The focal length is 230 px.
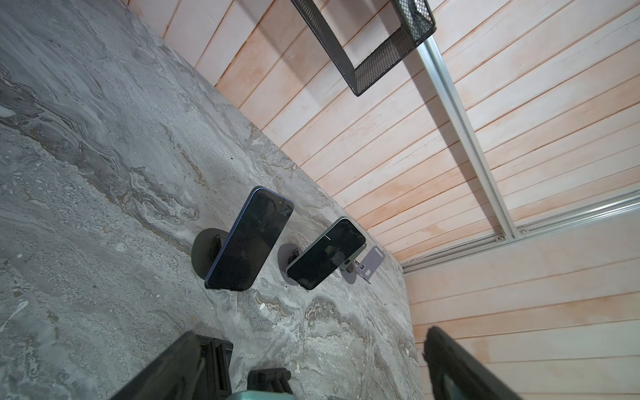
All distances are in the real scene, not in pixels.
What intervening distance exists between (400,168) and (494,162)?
229mm

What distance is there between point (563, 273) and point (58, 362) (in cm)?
102.0

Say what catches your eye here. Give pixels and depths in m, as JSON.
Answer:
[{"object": "round-based stand", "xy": [205, 249], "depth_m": 0.343}]

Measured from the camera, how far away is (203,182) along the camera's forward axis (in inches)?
15.20

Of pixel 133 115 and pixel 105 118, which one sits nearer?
pixel 105 118

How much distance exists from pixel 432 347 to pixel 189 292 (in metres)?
0.313

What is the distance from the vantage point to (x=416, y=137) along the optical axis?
590 millimetres

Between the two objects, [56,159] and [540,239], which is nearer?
[56,159]

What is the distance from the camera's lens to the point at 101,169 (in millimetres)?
283

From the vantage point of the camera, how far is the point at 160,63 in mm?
418

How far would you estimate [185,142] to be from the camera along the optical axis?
392 millimetres

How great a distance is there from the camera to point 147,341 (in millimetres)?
250

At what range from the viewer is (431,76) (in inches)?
17.85

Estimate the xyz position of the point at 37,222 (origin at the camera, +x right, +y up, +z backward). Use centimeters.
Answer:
(-28.4, -2.1, -22.3)

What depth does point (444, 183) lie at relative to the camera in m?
0.677

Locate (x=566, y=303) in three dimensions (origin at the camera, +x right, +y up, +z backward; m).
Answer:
(0.646, -0.255, -0.626)

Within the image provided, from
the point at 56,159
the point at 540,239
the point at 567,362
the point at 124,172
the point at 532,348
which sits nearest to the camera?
the point at 56,159

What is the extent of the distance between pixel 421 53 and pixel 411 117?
148mm
